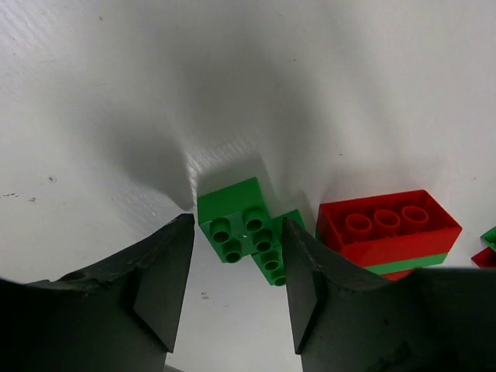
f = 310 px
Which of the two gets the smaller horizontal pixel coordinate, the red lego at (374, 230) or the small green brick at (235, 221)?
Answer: The small green brick
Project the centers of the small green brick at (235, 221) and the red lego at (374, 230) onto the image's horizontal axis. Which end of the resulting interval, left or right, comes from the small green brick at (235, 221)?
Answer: Left
